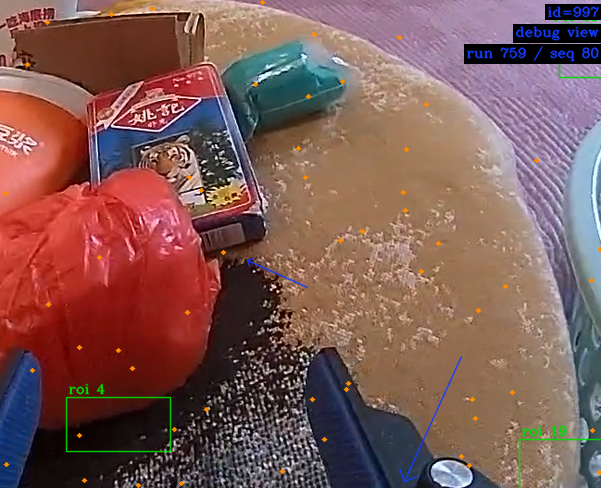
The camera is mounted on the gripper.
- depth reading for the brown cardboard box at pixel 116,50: 236 millimetres
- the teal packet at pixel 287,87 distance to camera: 239 millimetres
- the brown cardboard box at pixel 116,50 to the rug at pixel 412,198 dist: 143 millimetres
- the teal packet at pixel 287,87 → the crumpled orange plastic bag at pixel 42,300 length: 155 millimetres
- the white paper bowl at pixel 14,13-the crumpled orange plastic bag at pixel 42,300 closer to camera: the crumpled orange plastic bag
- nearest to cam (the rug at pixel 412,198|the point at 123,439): the point at 123,439
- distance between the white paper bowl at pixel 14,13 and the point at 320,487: 264 millimetres
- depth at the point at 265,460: 144 millimetres
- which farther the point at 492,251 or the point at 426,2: the point at 426,2
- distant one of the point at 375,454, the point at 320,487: the point at 320,487
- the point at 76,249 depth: 125 millimetres
